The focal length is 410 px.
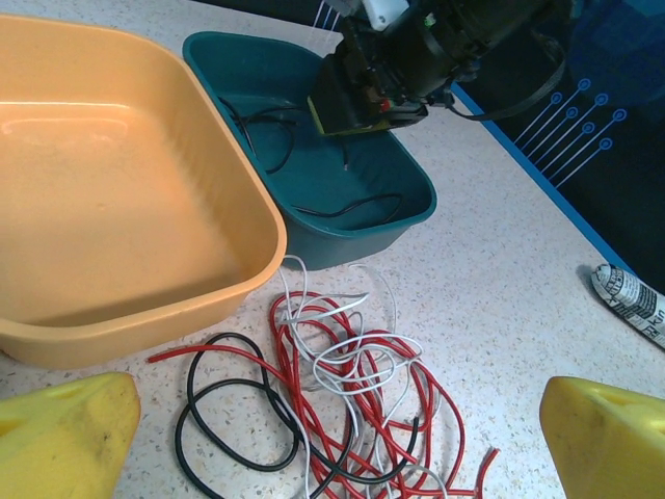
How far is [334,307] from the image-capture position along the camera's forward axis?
1.030ft

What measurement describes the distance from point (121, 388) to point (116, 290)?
0.593ft

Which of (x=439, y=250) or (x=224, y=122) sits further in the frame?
(x=439, y=250)

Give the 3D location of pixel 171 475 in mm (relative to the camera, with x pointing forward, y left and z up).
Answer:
(204, 82, -115)

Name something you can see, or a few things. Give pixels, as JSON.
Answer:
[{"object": "cables", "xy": [343, 386]}]

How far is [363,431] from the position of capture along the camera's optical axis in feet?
0.850

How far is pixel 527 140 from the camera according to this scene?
2.310 ft

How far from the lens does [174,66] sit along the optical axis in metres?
0.315

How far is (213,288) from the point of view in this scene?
27.5 centimetres

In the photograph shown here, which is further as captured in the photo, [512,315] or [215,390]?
[512,315]

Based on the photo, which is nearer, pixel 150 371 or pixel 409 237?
pixel 150 371

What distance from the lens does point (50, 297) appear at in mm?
228

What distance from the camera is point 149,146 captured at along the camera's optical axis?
331mm

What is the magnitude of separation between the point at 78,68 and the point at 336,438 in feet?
1.070

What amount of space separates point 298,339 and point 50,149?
0.738 feet

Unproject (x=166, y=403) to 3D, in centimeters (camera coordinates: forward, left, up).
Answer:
(22.3, 9.2, -8.6)

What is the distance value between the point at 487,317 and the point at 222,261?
0.823 feet

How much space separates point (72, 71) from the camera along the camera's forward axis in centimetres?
30.4
